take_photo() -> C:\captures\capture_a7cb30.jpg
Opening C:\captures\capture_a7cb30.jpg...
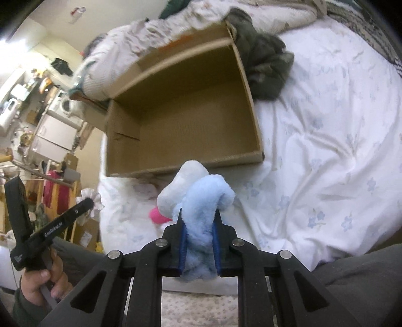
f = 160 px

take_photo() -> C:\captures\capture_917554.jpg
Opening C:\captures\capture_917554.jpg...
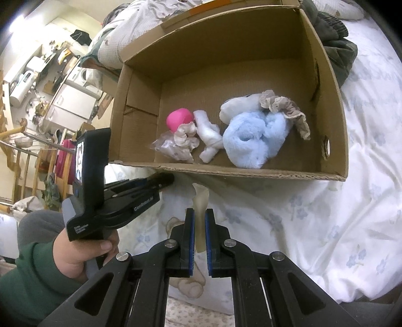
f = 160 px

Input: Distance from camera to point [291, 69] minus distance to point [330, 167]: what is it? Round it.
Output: Around 6 cm.
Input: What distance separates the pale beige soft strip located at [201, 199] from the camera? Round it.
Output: Around 13 cm.
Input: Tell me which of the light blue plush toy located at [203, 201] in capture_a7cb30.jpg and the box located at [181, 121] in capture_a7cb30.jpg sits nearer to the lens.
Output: The light blue plush toy.
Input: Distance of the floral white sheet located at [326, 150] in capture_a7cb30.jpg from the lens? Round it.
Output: Around 19 cm.
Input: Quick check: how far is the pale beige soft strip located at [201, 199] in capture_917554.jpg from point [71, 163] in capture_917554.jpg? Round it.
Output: Around 171 cm.
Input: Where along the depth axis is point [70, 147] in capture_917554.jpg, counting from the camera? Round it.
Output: Around 142 cm.
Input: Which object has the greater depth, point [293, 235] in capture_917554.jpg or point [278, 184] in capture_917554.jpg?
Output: Point [278, 184] in capture_917554.jpg.
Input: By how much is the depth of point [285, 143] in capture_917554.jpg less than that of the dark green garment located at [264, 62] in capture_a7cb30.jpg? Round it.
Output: 6 cm.
